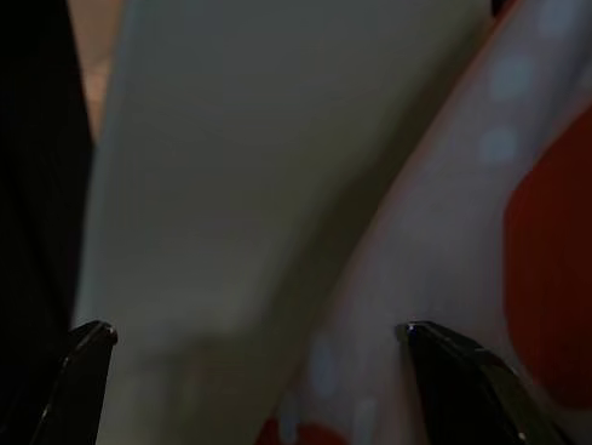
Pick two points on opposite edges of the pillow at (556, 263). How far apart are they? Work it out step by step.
Real size ≈ 5.9 cm
Endpoints: (556, 138), (556, 401)
Size in the image = 401 - 138 = 263 px
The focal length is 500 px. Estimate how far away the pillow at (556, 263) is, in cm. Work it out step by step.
Depth = focal length * real size / size in the image = 500 * 5.9 / 263 = 11.2 cm
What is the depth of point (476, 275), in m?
0.115
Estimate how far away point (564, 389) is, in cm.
10.1
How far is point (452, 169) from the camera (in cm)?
11.3
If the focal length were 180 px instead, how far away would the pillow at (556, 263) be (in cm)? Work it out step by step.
Depth = focal length * real size / size in the image = 180 * 5.9 / 263 = 4.0 cm
